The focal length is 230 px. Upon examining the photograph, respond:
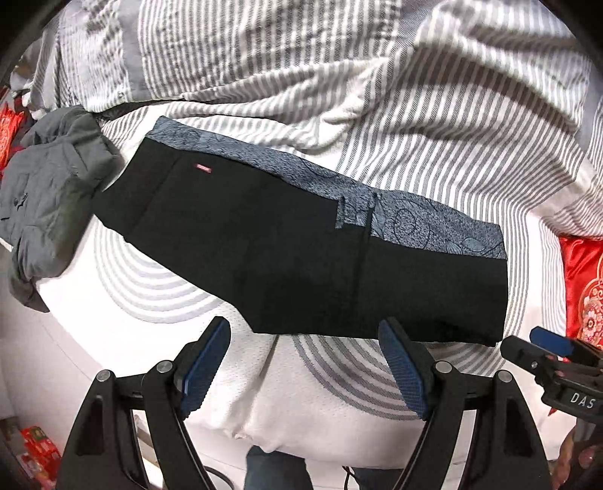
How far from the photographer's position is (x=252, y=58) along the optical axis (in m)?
0.246

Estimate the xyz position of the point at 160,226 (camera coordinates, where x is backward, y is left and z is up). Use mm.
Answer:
(-270, 189, 37)

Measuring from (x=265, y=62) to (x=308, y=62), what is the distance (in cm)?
6.3

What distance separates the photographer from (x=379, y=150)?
0.304 meters

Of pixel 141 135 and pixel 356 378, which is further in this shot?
pixel 141 135

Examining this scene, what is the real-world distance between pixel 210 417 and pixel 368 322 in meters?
0.239

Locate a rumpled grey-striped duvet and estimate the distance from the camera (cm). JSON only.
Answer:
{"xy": [377, 75], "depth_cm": 22.3}

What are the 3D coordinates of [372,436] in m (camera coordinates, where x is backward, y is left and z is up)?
(-0.215, -0.088, -0.226)

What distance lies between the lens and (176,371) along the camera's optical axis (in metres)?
0.067

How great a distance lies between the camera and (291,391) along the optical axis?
25.3cm

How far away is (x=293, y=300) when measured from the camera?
0.847ft

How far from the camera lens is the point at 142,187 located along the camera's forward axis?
28.0cm

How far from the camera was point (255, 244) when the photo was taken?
0.271 meters

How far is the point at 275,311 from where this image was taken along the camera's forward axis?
25.4 centimetres

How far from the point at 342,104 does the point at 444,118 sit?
0.479 ft

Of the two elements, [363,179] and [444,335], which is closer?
[444,335]

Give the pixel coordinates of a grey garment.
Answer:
(49, 196)

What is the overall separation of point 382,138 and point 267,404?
1.305ft
